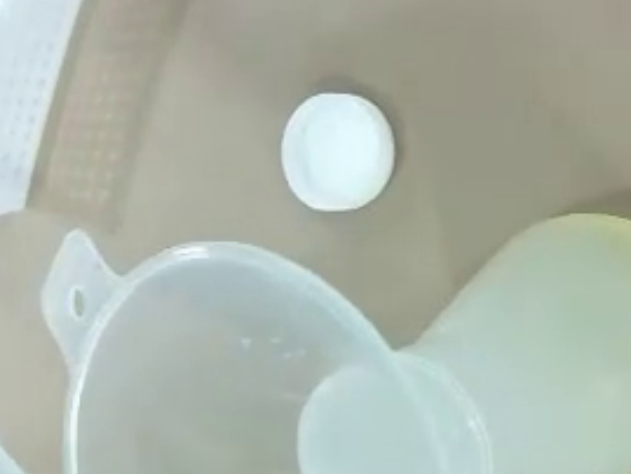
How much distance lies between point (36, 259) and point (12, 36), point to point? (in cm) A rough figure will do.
About 14 cm

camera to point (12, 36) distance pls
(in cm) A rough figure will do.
About 47 cm

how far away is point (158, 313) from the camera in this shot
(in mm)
About 169 mm

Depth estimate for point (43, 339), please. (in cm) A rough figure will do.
About 53 cm

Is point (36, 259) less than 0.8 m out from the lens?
Yes

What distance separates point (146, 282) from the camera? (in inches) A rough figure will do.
About 6 in

